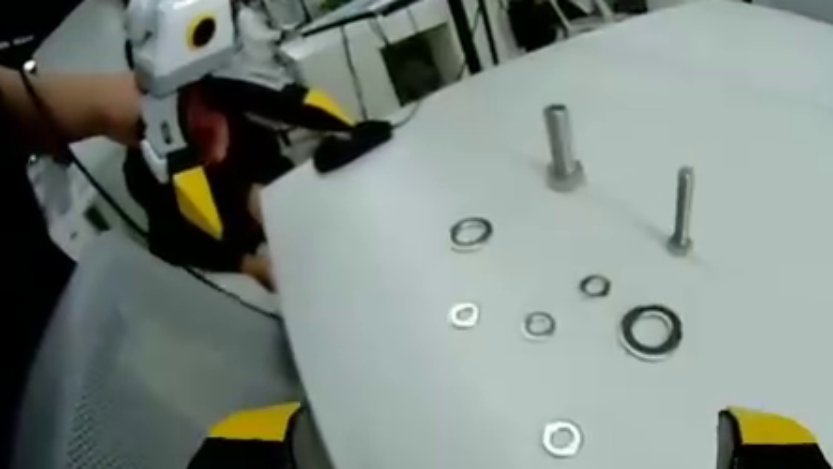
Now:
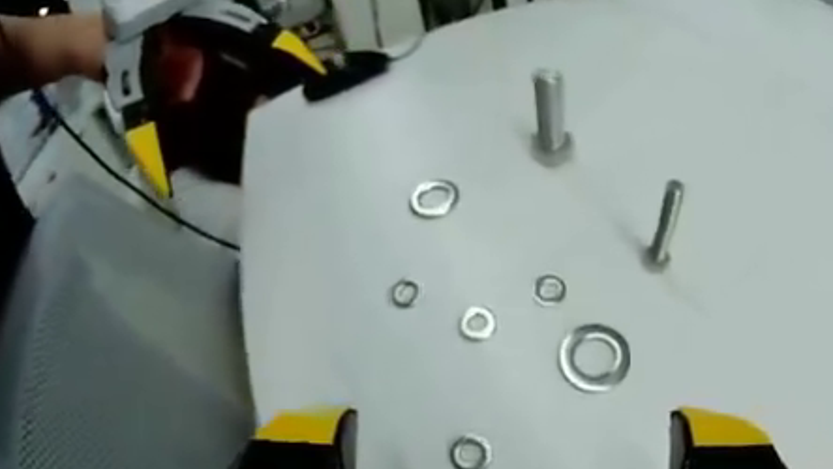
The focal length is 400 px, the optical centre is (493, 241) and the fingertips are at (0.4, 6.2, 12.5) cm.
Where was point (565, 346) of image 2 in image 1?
[622, 328]
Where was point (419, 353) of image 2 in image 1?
[489, 360]
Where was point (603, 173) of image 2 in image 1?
[615, 187]
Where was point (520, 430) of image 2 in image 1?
[600, 408]
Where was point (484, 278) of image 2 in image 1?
[534, 289]
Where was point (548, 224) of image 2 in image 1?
[579, 236]
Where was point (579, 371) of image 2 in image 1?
[640, 345]
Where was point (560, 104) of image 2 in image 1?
[568, 135]
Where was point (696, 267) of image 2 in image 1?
[715, 245]
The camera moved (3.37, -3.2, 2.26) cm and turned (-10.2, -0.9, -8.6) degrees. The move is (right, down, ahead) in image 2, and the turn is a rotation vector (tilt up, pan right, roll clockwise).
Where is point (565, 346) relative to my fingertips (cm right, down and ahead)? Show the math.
In image 1: (622, 328)
Lens distortion: small
Corrected for the turn = (622, 328) rotated by (10.2, 0.9, 8.6) degrees = (617, 274)
Disparity in y = 274 - 346 = -72 px
Pixels from centre = 274 - 241 = 33 px
Depth = (focal length × move down - pixels from centre × move ahead) / disparity = (400 × (-3.2) - 33 × 2.26) / (-72) = (-1280 - 74.58) / (-72) = -1354.58 / (-72) = 18.8 cm
Right of the camera ≈ 3.5 cm
Down from the camera ≈ 5.1 cm
From the fingertips = (right, down, depth) - fingertips = (3.5, 5.1, 18.8) - (0.4, 6.2, 12.5) = (3.1, -1.1, 6.3) cm
Is that point where the fingertips would close? no
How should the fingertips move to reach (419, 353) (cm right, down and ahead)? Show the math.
In image 1: (489, 360)
Lens distortion: small
Corrected for the turn = (489, 360) rotated by (10.2, 0.9, 8.6) degrees = (483, 284)
Disparity in y = 284 - 353 = -69 px
Pixels from centre = 284 - 241 = 43 px
Depth = (focal length × move down - pixels from centre × move ahead) / disparity = (400 × (-3.2) - 43 × 2.26) / (-69) = (-1280 - 97.18) / (-69) = -1377.18 / (-69) = 20.0 cm
Right of the camera ≈ -3.9 cm
Down from the camera ≈ 5.8 cm
From the fingertips = (right, down, depth) - fingertips = (-3.9, 5.8, 20.0) - (0.4, 6.2, 12.5) = (-4.3, -0.4, 7.5) cm
Is that point where the fingertips would close? no
